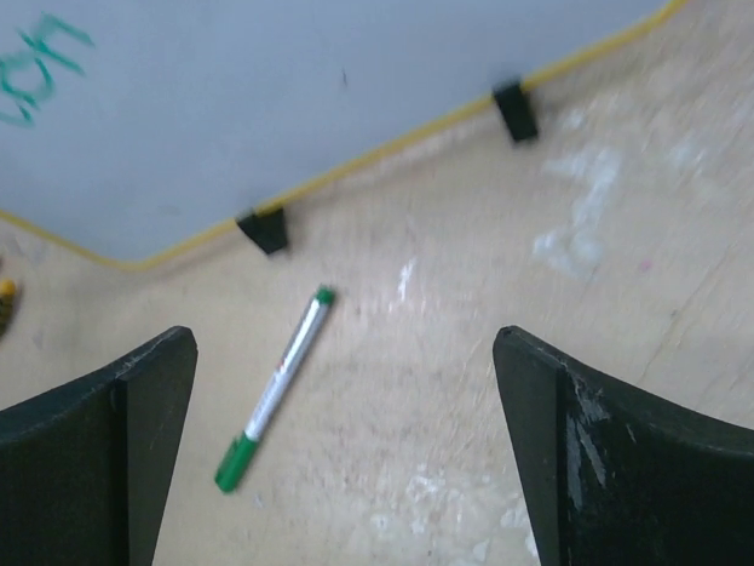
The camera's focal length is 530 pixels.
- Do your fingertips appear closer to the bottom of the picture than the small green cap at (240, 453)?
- no
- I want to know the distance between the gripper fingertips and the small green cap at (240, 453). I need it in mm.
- 193 mm
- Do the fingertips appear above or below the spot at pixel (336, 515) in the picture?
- above
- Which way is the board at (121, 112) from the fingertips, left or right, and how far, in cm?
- 10.1 cm to the left
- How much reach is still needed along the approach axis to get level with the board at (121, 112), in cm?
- 13.4 cm
